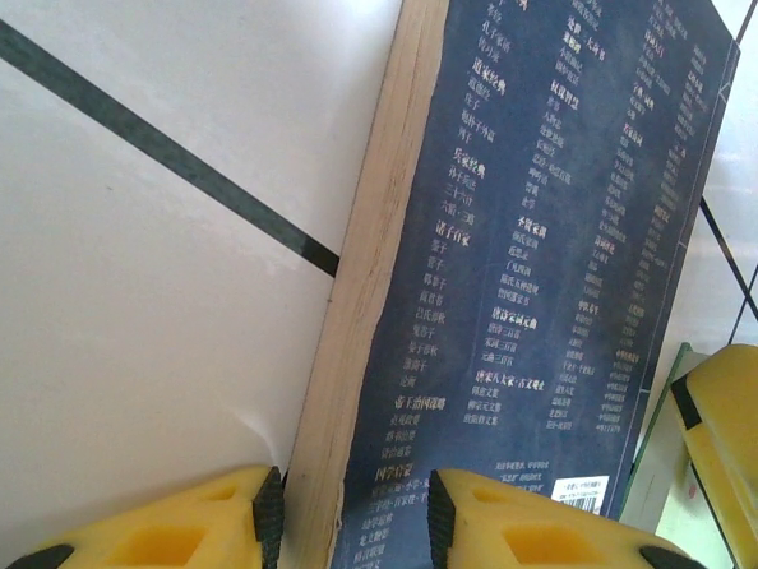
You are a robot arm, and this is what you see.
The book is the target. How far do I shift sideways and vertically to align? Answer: Right: 4.1cm, up: 5.8cm.
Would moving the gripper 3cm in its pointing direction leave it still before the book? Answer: Yes.
